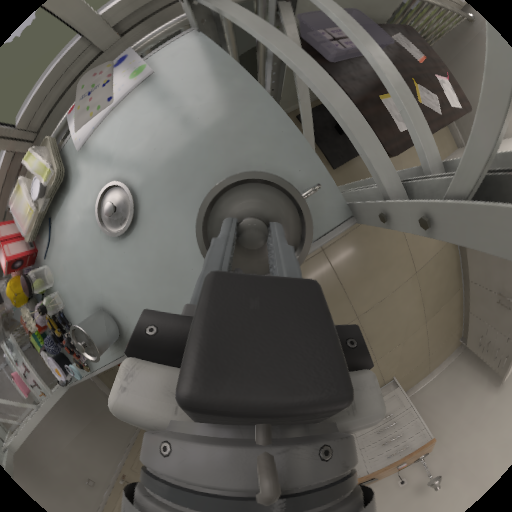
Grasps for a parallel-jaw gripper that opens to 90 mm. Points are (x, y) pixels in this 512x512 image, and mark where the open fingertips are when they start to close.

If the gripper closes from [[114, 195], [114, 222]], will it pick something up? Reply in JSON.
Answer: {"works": true}

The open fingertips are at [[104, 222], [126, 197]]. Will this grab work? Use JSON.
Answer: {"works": true}

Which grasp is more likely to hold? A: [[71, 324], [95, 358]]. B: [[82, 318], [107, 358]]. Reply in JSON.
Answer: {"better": "B", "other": "slips"}

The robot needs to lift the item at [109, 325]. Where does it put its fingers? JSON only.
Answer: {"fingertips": [[75, 321], [103, 358]]}

